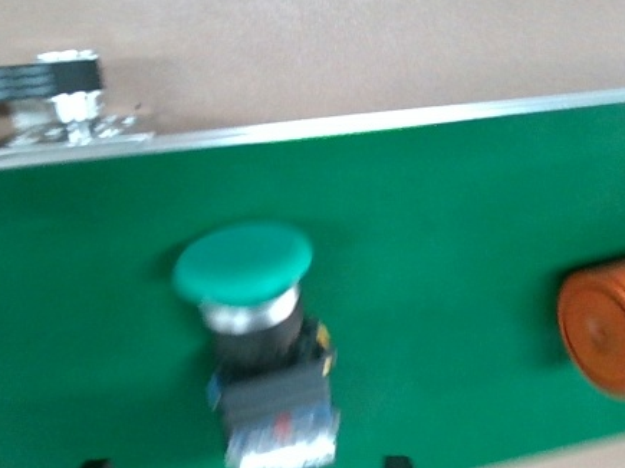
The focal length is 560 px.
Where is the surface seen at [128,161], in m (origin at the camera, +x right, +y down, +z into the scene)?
(-0.053, -0.021, 0.160)

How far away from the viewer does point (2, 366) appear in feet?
0.548

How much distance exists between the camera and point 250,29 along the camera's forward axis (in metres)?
0.226

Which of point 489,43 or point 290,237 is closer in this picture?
point 290,237

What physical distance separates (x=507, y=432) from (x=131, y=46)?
21.7 centimetres

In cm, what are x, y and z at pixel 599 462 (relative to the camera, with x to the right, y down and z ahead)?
(19.0, 15.2, 36.7)

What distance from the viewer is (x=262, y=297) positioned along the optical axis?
6.63 inches

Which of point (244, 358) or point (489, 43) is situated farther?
point (489, 43)

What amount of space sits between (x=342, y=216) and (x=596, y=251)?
0.342ft

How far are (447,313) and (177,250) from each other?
100mm

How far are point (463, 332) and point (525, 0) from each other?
151 mm

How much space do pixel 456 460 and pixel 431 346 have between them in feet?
0.183

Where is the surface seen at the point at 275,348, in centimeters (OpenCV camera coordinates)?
(-1.2, 3.7, 17.9)

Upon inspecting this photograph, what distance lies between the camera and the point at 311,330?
0.188 metres

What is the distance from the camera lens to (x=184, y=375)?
0.604 ft

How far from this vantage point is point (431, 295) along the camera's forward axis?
0.201 m

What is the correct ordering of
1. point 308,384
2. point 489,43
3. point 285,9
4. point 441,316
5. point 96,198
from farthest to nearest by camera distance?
point 489,43
point 285,9
point 441,316
point 308,384
point 96,198

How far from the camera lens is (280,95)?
0.778 ft

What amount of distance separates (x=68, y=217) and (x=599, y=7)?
249 millimetres

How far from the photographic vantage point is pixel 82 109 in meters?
0.184

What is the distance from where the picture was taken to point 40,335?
167mm

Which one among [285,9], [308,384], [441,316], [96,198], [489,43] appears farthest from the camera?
[489,43]

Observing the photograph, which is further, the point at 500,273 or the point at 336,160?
the point at 500,273
